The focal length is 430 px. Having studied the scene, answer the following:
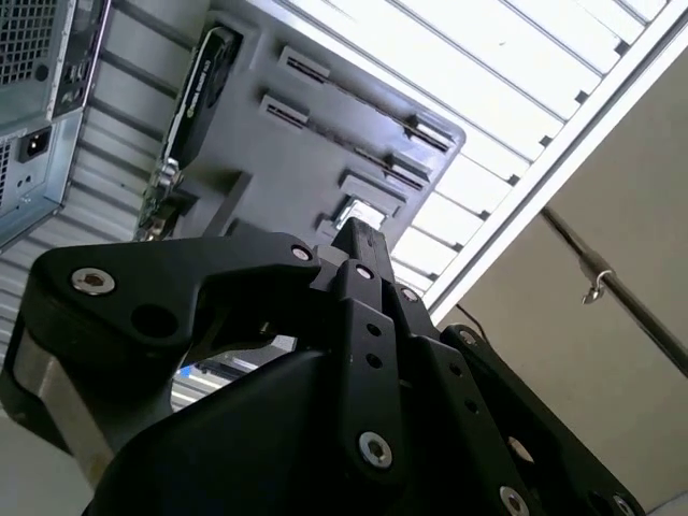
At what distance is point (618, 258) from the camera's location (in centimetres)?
136.2

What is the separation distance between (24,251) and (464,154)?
1.394 ft

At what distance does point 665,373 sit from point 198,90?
201.4cm

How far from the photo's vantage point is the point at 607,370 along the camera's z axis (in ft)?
5.332

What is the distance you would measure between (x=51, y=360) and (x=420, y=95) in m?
0.322

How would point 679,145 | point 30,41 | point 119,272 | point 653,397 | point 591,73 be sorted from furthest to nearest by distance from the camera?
1. point 653,397
2. point 679,145
3. point 591,73
4. point 30,41
5. point 119,272

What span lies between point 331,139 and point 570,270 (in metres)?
1.288

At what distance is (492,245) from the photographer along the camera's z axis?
1.320 ft

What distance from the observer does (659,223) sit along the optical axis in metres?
1.298

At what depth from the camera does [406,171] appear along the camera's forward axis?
0.337m

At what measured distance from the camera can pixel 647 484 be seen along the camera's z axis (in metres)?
2.052

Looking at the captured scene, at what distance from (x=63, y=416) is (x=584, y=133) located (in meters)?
0.398

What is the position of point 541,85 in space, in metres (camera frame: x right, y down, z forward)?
(0.155, -0.134, 0.330)

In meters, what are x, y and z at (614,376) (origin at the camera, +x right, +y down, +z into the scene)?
(1.063, 0.468, 1.648)

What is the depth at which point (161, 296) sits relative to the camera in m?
0.073

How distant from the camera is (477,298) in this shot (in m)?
1.440

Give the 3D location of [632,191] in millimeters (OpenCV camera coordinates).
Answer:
(856, -193, 1243)

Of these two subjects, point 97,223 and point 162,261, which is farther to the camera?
point 97,223

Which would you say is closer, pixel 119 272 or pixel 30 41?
pixel 119 272

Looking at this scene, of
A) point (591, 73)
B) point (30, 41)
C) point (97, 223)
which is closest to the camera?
point (30, 41)

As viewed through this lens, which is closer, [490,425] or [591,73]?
[490,425]

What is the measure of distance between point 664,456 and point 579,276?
1223 mm

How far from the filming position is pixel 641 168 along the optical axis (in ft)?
3.952
